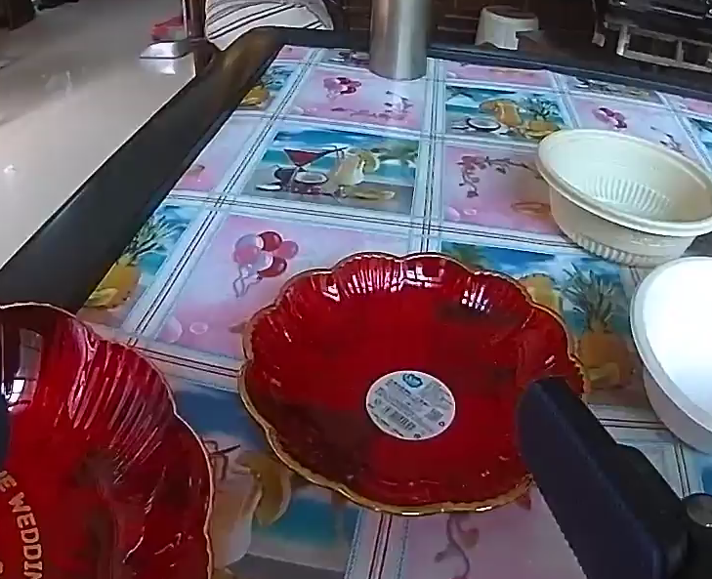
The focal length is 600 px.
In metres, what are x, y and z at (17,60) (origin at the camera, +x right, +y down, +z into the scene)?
(-1.859, -1.245, 2.775)

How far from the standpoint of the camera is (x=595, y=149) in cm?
43.0

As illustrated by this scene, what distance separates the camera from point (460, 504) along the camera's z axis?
0.210 m

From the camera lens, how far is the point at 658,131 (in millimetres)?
556

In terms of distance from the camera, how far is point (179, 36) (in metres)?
2.879

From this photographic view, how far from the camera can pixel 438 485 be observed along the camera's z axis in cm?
24.1

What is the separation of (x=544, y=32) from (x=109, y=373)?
2.336 meters

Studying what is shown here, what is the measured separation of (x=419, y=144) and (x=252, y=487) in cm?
33.9

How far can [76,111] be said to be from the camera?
2254 millimetres

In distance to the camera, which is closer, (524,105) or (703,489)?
(703,489)

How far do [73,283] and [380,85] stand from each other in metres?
0.392

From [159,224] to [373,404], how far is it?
199mm

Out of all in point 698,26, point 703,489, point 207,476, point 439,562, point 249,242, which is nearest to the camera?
point 207,476

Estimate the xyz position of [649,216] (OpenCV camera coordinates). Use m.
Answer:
(0.226, -0.048, 0.419)

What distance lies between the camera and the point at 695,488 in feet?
0.810

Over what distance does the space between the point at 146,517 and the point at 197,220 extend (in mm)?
228

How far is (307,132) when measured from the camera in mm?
503

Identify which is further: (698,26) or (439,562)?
(698,26)

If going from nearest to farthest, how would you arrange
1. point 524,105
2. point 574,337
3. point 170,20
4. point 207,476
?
point 207,476
point 574,337
point 524,105
point 170,20

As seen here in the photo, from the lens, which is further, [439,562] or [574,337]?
[574,337]

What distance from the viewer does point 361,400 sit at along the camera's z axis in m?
0.285

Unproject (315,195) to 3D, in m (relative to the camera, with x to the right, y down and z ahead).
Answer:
(-0.028, -0.066, 0.424)
